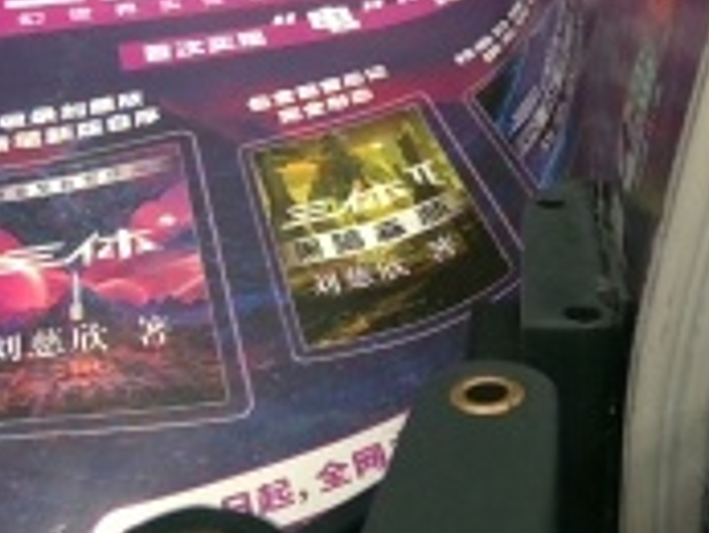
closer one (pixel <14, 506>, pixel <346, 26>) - Pixel <14, 506>.
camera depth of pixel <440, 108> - 19.2 centimetres.
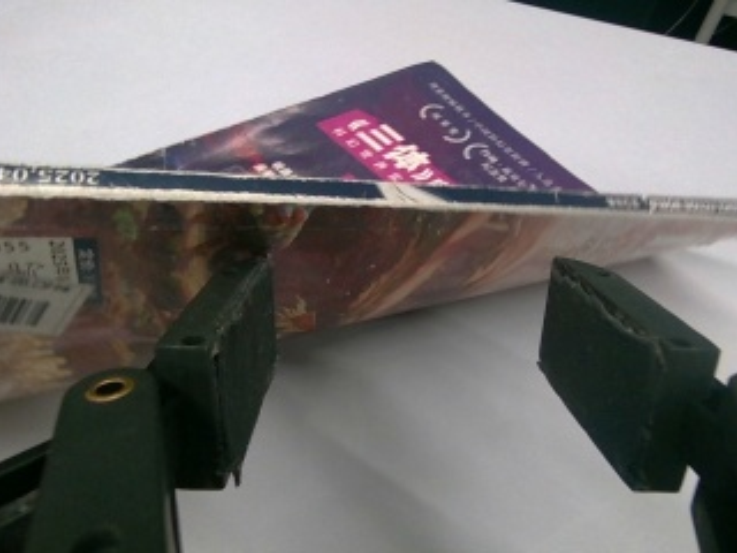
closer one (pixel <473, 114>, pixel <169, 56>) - Pixel <473, 114>.
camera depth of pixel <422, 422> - 15.0 centimetres.
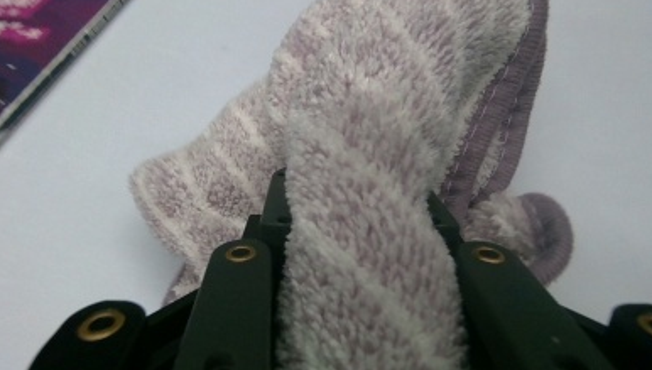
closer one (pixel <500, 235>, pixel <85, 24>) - Pixel <500, 235>.
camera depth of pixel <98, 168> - 15.1 centimetres.
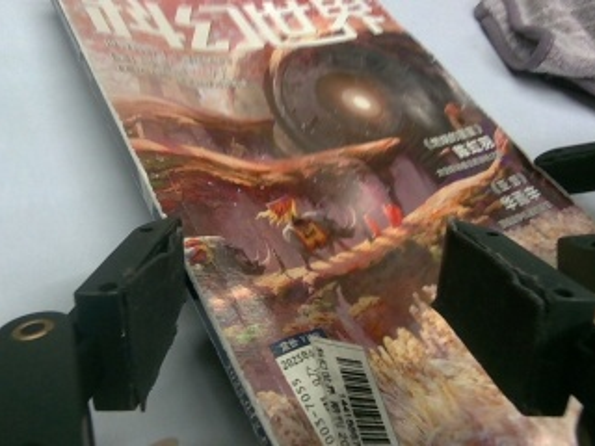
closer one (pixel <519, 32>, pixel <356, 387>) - Pixel <356, 387>.
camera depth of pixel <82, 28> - 16.7 centimetres.
